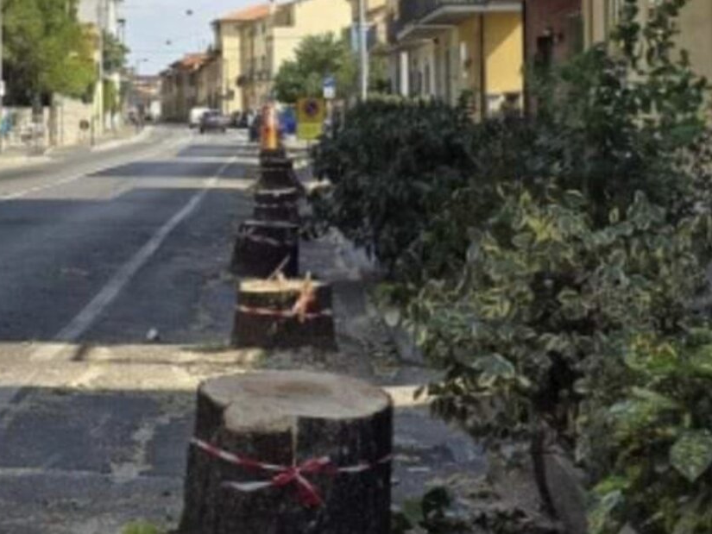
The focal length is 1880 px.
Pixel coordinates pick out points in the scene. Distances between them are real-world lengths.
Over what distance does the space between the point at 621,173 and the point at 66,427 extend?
354cm

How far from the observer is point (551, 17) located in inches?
1323

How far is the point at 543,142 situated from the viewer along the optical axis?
7938 millimetres

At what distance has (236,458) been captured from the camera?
543 centimetres

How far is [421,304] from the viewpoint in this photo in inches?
260

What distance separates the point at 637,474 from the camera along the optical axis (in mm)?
4449

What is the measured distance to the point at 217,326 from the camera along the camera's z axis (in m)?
14.2

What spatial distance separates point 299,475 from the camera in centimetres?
544

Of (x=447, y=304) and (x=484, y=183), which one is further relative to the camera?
(x=484, y=183)

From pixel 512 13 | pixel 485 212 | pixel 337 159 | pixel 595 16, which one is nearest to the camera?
pixel 485 212

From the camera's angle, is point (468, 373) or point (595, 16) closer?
point (468, 373)

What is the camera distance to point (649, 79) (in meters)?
7.79

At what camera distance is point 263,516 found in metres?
5.46

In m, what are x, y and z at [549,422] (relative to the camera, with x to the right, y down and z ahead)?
(0.66, 0.53, 6.39)

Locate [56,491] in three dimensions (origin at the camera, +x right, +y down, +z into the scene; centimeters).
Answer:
(-127, 95, 793)

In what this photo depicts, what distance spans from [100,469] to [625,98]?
288 cm

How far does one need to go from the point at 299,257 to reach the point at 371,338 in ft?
25.3

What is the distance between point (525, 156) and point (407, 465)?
1613 millimetres

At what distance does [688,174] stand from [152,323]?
6993mm

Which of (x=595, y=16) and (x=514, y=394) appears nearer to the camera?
(x=514, y=394)

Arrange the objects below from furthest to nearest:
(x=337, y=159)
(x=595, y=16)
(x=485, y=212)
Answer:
(x=595, y=16), (x=337, y=159), (x=485, y=212)

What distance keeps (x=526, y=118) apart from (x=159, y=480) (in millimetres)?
3340

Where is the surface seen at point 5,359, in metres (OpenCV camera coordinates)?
(-2.26, 0.60, 12.10)
